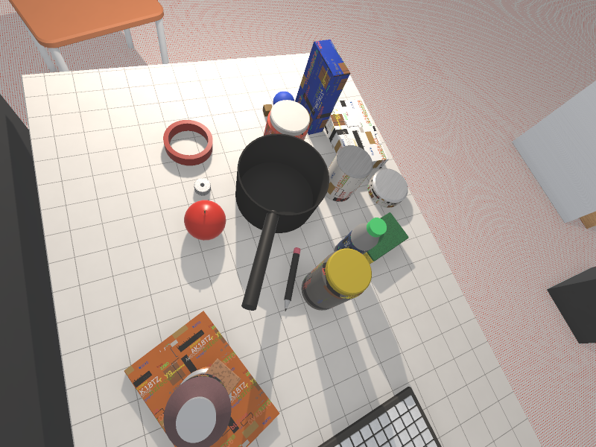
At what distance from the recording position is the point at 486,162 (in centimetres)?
198.6

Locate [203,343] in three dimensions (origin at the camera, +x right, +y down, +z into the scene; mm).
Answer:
(-152, 194, 524)

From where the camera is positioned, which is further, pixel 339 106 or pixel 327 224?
pixel 339 106

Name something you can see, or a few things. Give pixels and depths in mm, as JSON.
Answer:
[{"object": "bottle", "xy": [197, 412], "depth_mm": 255}, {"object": "can", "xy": [387, 188], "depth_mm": 708}, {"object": "box", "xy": [354, 130], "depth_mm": 741}]

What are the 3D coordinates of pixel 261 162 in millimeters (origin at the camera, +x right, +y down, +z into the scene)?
(-78, -129, 689)

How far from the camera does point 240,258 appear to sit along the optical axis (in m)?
0.608

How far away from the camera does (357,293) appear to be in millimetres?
474

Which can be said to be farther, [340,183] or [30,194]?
[30,194]

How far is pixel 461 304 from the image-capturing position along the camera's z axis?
682mm

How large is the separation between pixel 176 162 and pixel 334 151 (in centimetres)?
34.6

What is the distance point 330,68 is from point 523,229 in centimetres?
177.4

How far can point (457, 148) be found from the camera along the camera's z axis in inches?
77.68

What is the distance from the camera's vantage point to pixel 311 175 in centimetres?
67.7

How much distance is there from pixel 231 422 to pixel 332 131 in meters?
0.597

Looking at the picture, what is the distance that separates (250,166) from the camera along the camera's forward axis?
2.212 feet

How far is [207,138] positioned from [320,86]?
25.4cm

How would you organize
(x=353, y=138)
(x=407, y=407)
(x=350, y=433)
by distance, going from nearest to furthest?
(x=350, y=433)
(x=407, y=407)
(x=353, y=138)

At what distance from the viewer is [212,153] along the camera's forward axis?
67.8 centimetres
